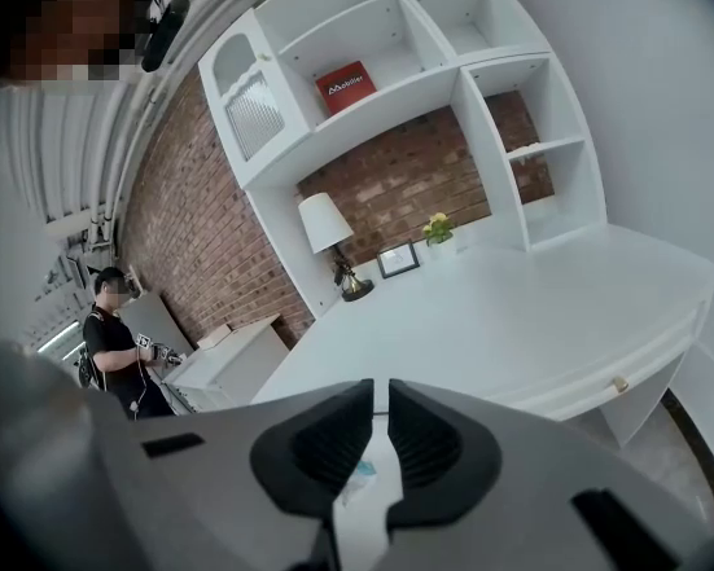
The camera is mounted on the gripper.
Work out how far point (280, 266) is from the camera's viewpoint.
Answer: Roughly 41.7 inches.
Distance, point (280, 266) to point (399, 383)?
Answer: Roughly 42.1 inches.
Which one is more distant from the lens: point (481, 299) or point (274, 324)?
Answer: Point (274, 324).
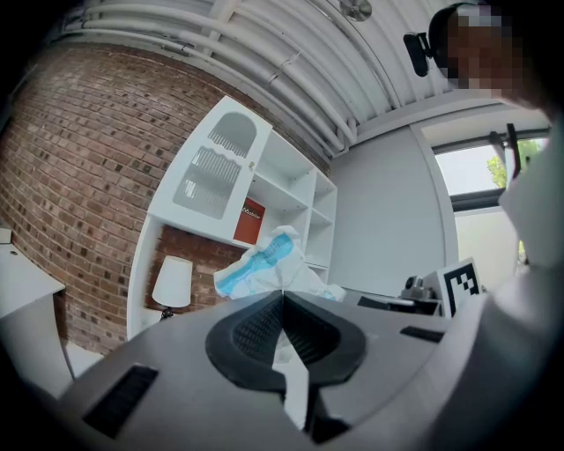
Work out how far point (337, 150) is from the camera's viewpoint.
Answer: Roughly 54.7 inches.
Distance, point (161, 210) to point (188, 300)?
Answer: Roughly 14.5 inches.
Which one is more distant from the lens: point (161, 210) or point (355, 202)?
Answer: Point (355, 202).
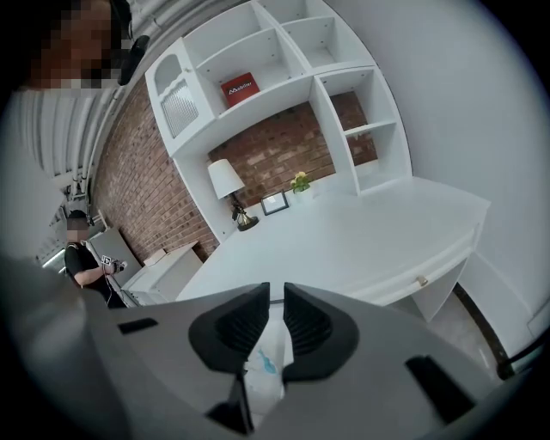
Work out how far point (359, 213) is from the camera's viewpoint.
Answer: Roughly 15.0 inches.
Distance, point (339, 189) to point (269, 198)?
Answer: Roughly 15.7 inches.
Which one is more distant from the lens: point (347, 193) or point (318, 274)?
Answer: Point (347, 193).
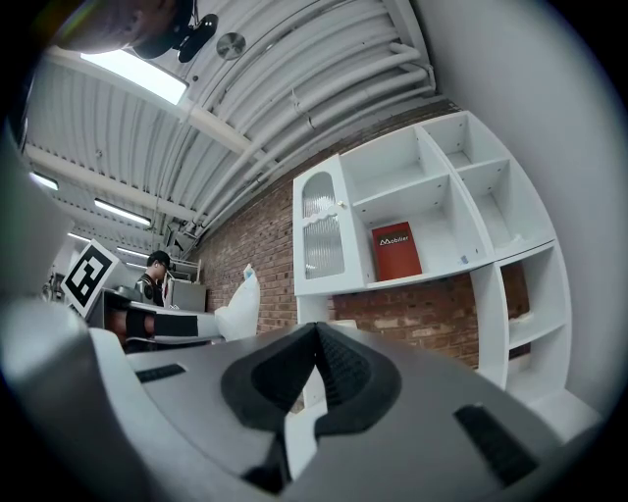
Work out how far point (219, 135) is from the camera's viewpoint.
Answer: Roughly 45.3 inches.
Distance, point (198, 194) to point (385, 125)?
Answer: Roughly 111.8 inches.
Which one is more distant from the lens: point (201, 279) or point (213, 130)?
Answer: Point (201, 279).
